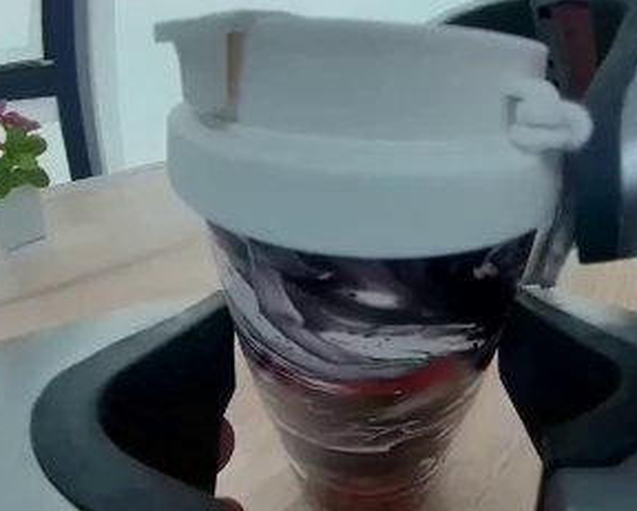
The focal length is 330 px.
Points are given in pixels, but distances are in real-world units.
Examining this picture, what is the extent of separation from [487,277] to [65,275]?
35.6 centimetres

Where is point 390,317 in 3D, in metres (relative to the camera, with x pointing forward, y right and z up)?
(0.071, 0.015, -0.013)

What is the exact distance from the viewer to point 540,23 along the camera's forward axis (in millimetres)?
98

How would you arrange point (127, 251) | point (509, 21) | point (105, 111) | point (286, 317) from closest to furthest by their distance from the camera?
point (286, 317) → point (509, 21) → point (127, 251) → point (105, 111)

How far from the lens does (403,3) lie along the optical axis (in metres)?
0.82

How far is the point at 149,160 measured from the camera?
97.9 centimetres

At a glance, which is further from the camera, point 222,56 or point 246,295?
point 246,295

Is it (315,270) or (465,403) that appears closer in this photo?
(315,270)

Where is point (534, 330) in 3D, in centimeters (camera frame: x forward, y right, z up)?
(8.9, 6.0, -2.5)

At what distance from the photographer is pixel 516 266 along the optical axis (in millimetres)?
72

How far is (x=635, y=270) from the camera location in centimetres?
25.2

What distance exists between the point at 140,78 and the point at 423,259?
3.493 feet

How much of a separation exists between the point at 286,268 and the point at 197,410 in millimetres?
67

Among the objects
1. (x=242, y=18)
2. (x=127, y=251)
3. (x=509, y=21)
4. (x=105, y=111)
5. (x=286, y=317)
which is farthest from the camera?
(x=105, y=111)

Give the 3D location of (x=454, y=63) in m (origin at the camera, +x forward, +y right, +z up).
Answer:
(0.037, 0.019, 0.025)

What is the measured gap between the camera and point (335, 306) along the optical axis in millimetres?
71

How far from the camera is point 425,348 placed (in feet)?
0.26

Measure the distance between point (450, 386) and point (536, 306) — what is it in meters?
0.03

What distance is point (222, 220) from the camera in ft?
0.22

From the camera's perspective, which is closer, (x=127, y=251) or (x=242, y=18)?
(x=242, y=18)

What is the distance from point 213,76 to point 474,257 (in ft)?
0.21

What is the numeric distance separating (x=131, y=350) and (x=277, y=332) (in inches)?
1.43

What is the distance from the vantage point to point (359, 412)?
0.331 ft
